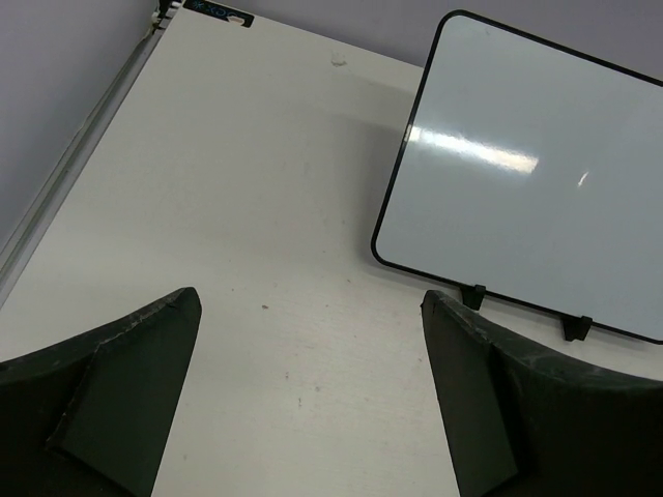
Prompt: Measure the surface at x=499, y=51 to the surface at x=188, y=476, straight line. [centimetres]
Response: The distance separating the surface at x=499, y=51 and the surface at x=188, y=476 is roughly 54.3 centimetres.

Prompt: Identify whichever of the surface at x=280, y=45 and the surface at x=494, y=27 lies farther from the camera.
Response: Of the surface at x=280, y=45 and the surface at x=494, y=27, the more distant from the viewpoint is the surface at x=280, y=45.

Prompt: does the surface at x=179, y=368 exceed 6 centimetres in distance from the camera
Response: Yes.

